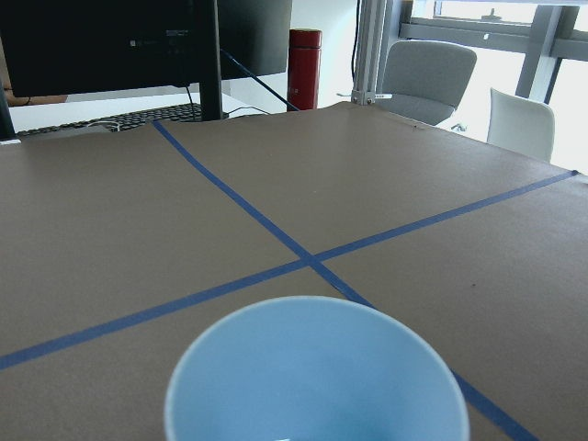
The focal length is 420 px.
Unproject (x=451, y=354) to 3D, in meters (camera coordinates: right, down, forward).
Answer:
(0.091, 0.078, 0.244)

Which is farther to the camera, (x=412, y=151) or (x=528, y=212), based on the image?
(x=412, y=151)

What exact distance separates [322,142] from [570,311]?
1.251 ft

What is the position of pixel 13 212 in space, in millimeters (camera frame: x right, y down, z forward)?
(-248, -6, 373)

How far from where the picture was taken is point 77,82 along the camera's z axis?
0.64m

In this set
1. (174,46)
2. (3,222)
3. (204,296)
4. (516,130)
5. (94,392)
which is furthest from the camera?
(516,130)

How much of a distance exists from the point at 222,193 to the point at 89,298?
18.3 cm

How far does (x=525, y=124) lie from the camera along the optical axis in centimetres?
133.9

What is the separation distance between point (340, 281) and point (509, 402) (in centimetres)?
12.6

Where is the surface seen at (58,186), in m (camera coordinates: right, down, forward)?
(-0.236, -0.032, 0.424)

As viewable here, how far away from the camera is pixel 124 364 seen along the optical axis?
226mm

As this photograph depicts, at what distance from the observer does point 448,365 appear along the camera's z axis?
9.29 inches

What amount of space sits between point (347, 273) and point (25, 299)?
215mm

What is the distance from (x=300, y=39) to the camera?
2.652ft

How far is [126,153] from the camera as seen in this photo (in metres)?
0.52

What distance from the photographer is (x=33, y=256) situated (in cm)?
31.2

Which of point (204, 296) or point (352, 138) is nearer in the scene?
point (204, 296)

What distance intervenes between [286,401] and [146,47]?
661 mm

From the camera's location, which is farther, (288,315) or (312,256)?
(312,256)

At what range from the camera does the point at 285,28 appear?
0.85 m

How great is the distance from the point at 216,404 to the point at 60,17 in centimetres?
63.8

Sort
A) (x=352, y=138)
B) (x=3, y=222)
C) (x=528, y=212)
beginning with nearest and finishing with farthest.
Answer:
(x=3, y=222) → (x=528, y=212) → (x=352, y=138)

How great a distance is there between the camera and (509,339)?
0.843ft
